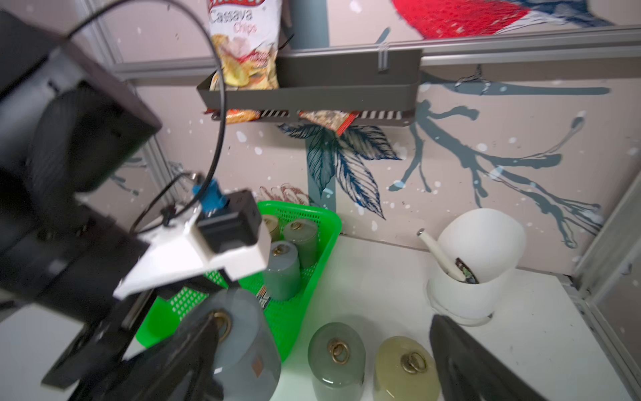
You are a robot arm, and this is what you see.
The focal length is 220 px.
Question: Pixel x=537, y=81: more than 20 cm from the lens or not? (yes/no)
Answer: yes

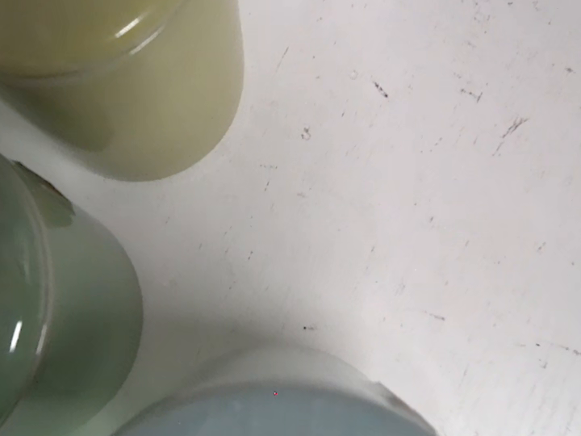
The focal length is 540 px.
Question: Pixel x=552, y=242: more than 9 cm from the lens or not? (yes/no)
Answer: yes

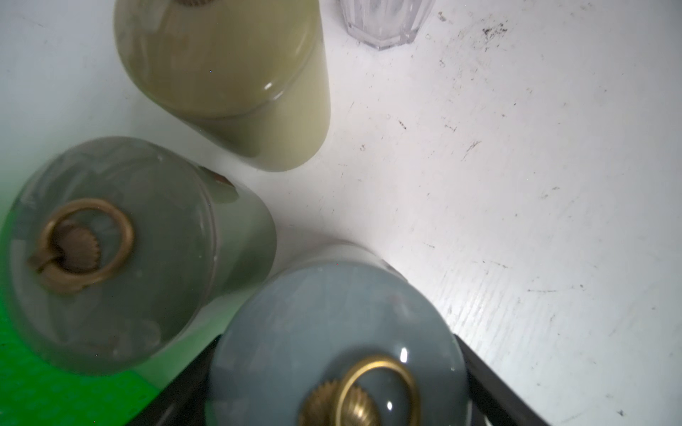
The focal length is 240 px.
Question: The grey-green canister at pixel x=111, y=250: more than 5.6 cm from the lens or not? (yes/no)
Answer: yes

